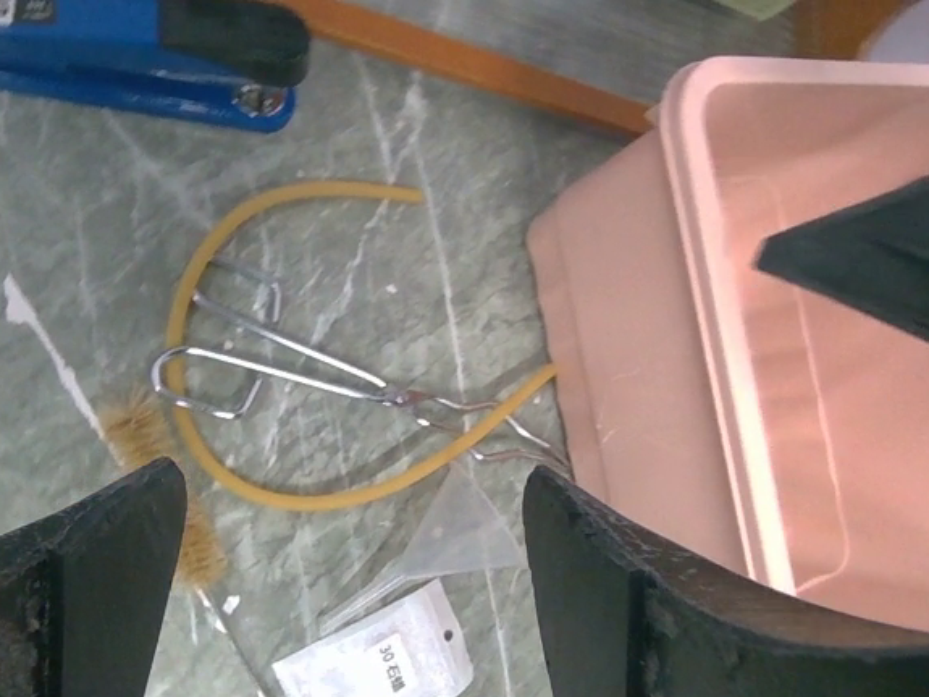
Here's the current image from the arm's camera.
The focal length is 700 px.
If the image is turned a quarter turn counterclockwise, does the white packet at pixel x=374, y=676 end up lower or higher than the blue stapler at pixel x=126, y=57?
higher
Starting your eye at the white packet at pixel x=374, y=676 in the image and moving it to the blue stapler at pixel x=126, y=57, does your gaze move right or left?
left
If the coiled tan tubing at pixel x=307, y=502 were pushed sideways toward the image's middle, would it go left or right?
right
